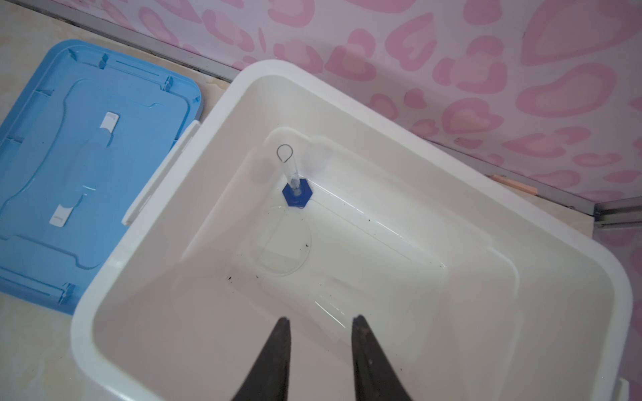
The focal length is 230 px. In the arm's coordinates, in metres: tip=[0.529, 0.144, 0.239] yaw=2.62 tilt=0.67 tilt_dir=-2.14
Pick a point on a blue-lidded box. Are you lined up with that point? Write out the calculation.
Blue-lidded box: at (103, 110)
Where the gripper would land, going straight down: (310, 274)
Gap right in the picture ~ -0.312 m
Gap up in the picture ~ 0.224 m
Picture right, in the arm's axes = (cos(yaw), sin(yaw)) = (cos(2.62), sin(2.62)) = (-0.867, 0.498)
Picture up, in the arm's axes = (-sin(yaw), cos(yaw)) = (-0.498, -0.867)
Move = gap right * picture right + gap up * picture up = -0.312 * (-0.867, 0.498) + 0.224 * (-0.498, -0.867) = (0.159, -0.350) m
Target = tip + move = (0.529, 0.144) + (0.159, -0.350) = (0.688, -0.206) m
Length of the move = sqrt(0.159**2 + (-0.350)**2) = 0.384 m
Lined up (within 0.02 m)? 0.384 >= 0.02, so no
